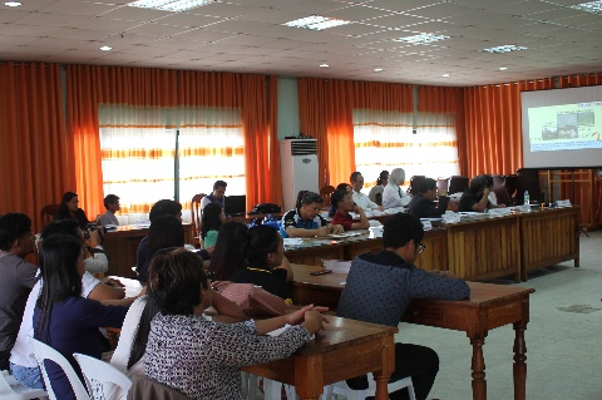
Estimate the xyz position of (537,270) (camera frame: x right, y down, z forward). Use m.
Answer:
(2.86, 0.85, 9.19)

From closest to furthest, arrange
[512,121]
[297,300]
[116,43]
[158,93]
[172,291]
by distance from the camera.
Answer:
[172,291] → [297,300] → [116,43] → [158,93] → [512,121]

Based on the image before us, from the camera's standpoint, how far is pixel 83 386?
3.13 metres

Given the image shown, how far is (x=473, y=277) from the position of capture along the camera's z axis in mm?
7908

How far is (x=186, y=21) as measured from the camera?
7.89 meters

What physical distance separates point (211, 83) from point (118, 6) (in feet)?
15.8

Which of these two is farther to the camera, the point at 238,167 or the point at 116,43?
the point at 238,167

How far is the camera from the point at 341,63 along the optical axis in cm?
1145

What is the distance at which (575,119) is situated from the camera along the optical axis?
508 inches

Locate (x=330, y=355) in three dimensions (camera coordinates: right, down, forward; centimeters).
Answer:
(11, 57, 281)

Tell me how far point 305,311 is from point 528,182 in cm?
1178

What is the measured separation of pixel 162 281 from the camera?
263 cm

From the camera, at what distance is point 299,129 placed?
13.2 meters

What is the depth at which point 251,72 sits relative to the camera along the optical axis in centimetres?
1210

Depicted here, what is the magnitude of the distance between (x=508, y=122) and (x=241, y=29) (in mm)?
8369

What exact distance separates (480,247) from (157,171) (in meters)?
5.33

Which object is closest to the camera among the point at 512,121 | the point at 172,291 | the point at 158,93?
the point at 172,291

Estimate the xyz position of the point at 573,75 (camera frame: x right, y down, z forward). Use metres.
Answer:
(5.13, -2.33, 14.29)

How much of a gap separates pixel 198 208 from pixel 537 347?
6571mm

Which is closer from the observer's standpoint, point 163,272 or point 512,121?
point 163,272

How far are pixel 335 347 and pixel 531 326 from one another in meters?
3.97

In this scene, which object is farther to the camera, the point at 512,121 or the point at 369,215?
the point at 512,121

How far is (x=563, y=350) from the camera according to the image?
553cm
